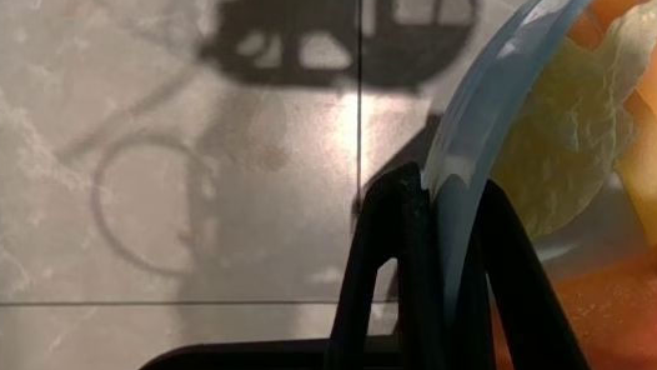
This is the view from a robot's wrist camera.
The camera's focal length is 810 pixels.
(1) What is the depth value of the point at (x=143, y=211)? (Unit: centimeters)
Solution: 76.1 cm
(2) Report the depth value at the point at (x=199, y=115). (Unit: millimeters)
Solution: 733 mm
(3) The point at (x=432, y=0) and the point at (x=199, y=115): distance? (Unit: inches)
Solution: 8.9 in
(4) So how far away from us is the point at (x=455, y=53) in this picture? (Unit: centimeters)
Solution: 72.0 cm
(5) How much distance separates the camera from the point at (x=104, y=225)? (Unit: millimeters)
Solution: 766 mm
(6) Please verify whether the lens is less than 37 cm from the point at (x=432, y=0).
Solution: No
